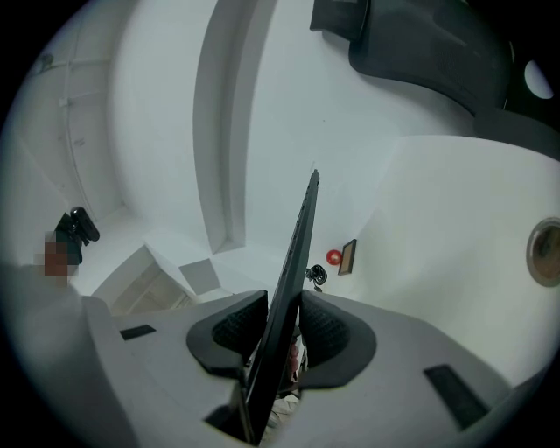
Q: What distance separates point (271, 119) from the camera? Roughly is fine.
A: 371mm
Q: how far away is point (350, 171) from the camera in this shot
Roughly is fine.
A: 392mm
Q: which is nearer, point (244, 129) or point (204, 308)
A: point (204, 308)
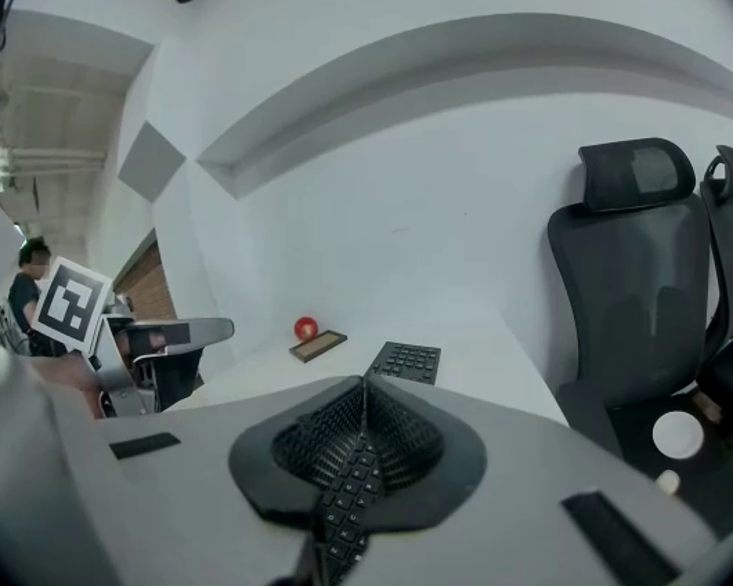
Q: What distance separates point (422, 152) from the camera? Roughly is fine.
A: 479mm
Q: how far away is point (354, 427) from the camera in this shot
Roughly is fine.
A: 100mm
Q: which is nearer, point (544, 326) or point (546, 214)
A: point (546, 214)
